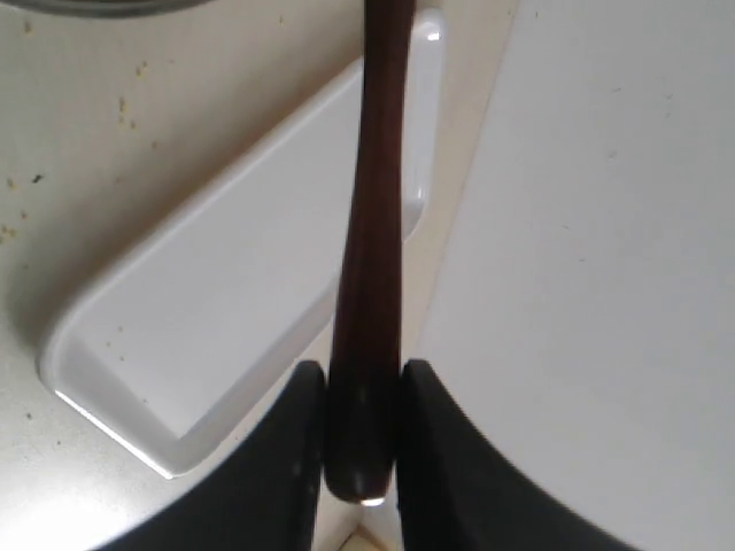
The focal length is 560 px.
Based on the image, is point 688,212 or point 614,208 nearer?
point 688,212

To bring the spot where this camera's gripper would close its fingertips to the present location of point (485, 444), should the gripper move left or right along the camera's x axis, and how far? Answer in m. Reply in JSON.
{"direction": "right", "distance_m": 0.019}

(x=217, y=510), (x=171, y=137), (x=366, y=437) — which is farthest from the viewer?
(x=171, y=137)

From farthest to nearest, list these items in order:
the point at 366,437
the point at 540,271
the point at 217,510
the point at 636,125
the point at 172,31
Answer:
the point at 540,271
the point at 636,125
the point at 172,31
the point at 366,437
the point at 217,510

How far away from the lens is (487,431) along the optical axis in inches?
28.37

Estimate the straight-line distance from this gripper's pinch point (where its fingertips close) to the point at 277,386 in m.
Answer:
0.31

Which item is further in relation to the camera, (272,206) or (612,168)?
(612,168)

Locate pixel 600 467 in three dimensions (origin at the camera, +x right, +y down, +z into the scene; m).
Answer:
(0.254, 0.234, 0.617)

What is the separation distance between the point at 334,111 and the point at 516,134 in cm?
22.7

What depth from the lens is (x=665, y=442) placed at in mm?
536

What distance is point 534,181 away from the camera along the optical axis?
0.48 metres

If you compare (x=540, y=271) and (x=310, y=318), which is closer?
(x=310, y=318)

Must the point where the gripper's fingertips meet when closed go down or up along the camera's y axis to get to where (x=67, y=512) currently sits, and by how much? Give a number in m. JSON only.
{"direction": "down", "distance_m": 0.096}

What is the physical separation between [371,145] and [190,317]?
19.3 cm

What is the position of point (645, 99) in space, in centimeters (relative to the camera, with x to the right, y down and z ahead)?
(18.8, -10.2, 38.2)

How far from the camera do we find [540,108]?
43.7cm

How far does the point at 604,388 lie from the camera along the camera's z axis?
54.9 cm

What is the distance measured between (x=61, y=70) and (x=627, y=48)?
34.2 centimetres

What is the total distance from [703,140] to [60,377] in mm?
389

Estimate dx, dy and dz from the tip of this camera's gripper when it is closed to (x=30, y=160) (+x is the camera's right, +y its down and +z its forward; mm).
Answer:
(-99, -59, 50)

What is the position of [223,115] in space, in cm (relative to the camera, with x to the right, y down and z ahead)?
(-5.6, -5.4, 22.6)

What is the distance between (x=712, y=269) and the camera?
0.41 m

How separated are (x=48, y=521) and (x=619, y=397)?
1.567ft

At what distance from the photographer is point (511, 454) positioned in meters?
0.72

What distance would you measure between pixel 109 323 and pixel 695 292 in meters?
0.41

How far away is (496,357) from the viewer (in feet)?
2.07

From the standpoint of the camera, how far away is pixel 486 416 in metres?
0.70
